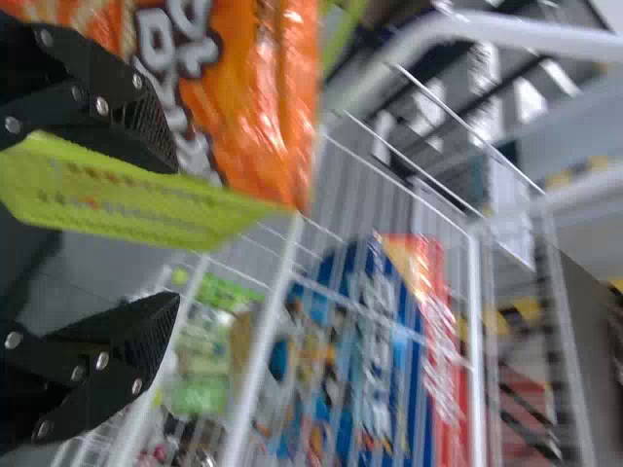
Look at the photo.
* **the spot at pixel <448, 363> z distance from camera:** 40 cm.
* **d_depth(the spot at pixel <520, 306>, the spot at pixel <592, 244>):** 26 cm.
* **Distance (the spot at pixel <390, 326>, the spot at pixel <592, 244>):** 137 cm.
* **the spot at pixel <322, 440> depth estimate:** 39 cm.
